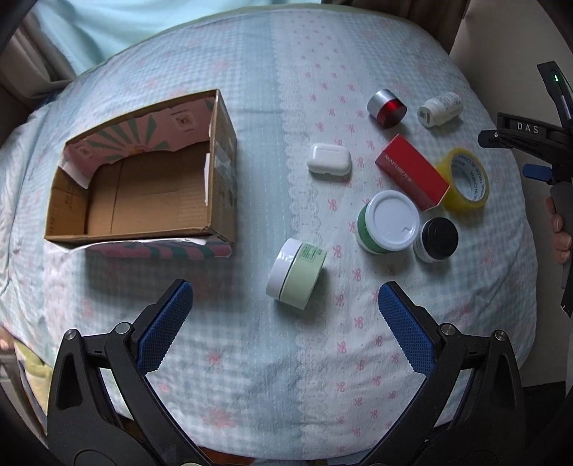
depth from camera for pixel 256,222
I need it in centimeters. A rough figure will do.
It's 28 centimeters away.
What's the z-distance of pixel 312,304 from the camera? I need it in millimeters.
Approximately 250 millimeters.
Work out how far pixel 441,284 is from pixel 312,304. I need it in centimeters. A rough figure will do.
I'd say 18 centimeters.
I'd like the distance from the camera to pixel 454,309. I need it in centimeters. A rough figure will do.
22 centimeters from the camera.
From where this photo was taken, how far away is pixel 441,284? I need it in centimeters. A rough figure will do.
Pixel 441,284 sits about 24 centimeters away.
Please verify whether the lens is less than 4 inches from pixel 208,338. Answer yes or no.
No.
